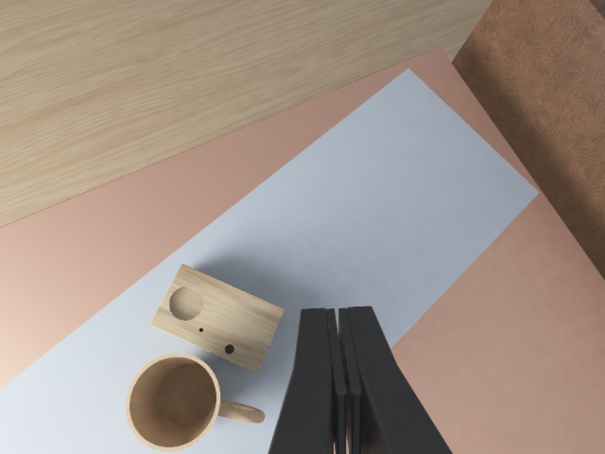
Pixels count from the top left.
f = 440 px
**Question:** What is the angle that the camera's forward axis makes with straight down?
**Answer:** 19 deg

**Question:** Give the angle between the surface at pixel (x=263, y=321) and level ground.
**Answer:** 0 deg

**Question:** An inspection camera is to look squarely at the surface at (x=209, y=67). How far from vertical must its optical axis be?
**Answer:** 0 deg

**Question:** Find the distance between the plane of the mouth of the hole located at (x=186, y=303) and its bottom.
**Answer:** 5 millimetres

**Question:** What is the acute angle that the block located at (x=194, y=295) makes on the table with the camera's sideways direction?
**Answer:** 23 deg

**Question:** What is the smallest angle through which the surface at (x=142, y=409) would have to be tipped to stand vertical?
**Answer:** 3 deg

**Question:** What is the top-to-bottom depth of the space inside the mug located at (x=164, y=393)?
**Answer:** 88 millimetres

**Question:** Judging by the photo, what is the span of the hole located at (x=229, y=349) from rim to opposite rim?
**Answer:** 9 millimetres

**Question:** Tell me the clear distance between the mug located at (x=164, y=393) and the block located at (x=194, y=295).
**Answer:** 11 millimetres

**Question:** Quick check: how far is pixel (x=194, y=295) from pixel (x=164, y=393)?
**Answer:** 101 millimetres

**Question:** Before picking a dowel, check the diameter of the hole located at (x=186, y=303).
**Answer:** 34 millimetres

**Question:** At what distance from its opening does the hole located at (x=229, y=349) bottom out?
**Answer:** 16 millimetres

